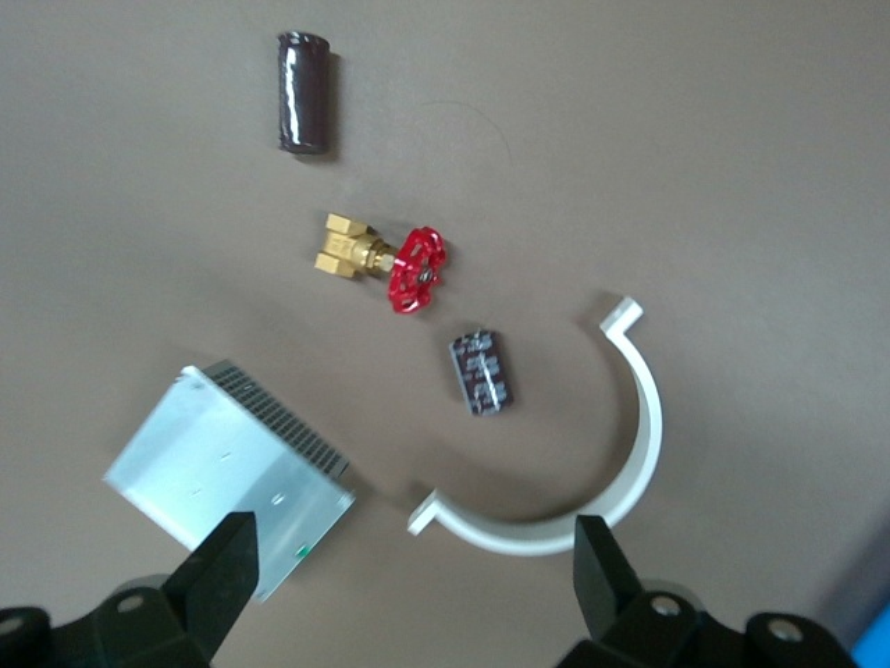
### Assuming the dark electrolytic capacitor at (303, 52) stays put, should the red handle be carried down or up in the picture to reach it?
Up

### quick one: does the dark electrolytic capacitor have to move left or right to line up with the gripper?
Right

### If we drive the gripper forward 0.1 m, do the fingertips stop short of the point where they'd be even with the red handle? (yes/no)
Yes

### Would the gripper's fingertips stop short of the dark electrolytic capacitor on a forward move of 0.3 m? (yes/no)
No

